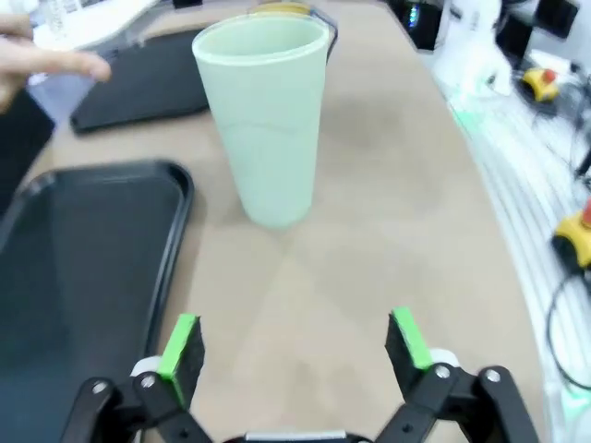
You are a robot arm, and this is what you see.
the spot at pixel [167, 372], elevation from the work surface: 13.6 cm.
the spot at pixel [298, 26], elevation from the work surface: 15.5 cm.
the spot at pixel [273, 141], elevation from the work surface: 9.9 cm.
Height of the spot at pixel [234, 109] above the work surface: 12.6 cm.
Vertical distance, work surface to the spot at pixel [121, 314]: 0.0 cm.
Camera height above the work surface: 23.8 cm.
